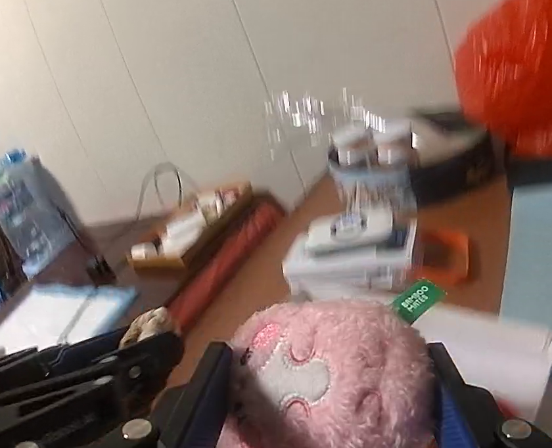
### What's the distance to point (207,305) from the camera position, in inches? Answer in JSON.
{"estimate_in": 29.5}

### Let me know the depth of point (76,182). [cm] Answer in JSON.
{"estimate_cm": 142.1}

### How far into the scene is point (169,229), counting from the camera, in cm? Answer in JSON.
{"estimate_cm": 91.4}

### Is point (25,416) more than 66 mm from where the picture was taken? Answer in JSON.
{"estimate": true}

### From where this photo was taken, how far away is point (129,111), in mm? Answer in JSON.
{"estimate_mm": 1083}

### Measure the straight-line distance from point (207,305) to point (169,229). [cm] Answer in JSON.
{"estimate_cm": 24.7}

